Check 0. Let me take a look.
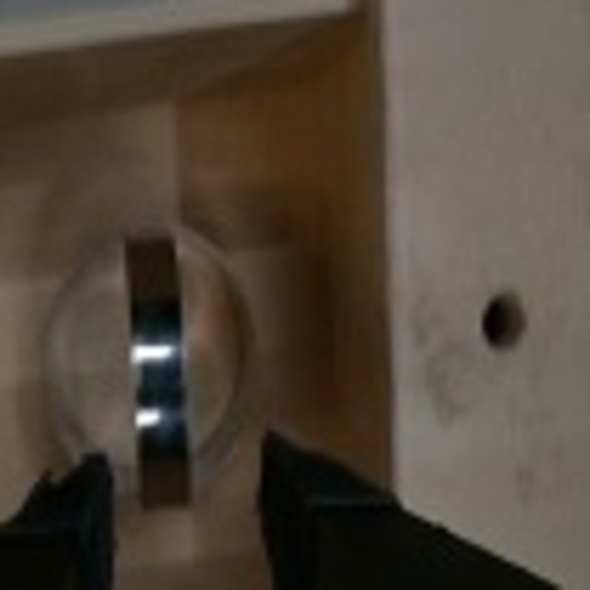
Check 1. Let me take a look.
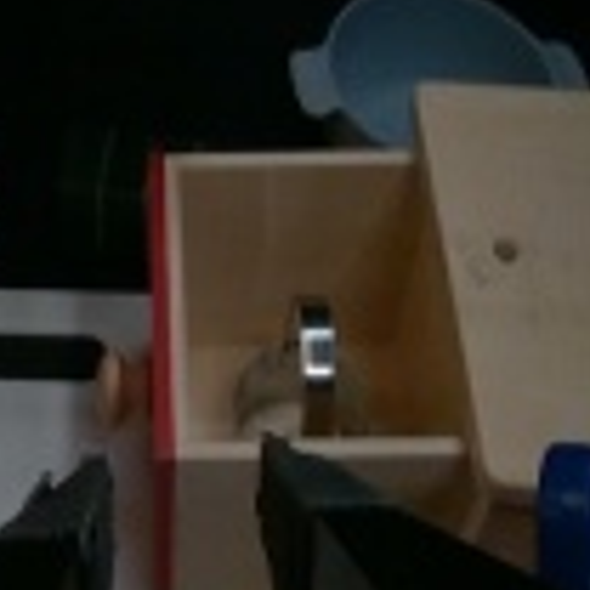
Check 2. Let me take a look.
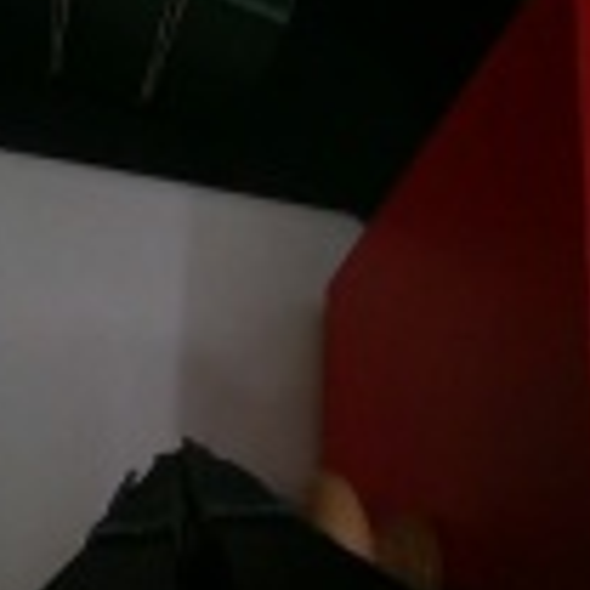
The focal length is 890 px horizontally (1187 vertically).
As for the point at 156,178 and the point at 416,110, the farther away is the point at 416,110.
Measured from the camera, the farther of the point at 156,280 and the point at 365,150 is the point at 365,150.
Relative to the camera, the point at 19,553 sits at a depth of 16.8 cm.
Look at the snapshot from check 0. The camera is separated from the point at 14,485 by 25.0 cm.
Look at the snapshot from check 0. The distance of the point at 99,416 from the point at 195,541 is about 5.9 cm.
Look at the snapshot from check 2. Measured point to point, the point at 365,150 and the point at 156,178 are 5.4 cm apart.
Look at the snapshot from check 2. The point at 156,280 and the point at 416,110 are 7.9 cm apart.
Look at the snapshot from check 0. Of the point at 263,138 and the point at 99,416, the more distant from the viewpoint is the point at 263,138.
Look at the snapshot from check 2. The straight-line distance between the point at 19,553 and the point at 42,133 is 7.2 cm.
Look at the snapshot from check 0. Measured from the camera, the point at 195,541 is 25.5 cm away.
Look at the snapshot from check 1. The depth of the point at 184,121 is 52.5 cm.
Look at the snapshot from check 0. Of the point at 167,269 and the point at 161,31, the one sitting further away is the point at 167,269.
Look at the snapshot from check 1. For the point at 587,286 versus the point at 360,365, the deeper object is the point at 360,365.
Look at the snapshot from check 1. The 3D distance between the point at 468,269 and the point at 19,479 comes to 19.4 cm.
